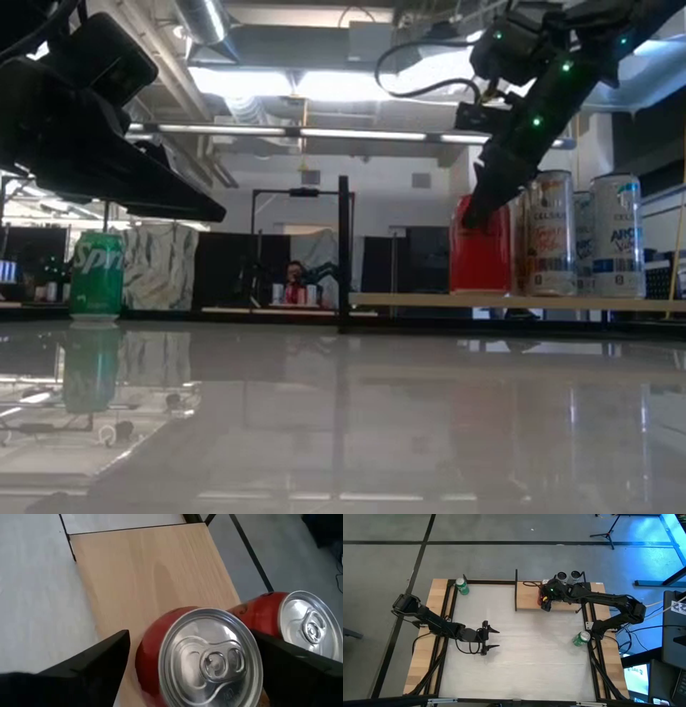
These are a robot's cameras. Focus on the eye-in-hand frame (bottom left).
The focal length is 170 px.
Input: Check the distance from my fingertips to the red can near (201,656).
Output: 0.028 m
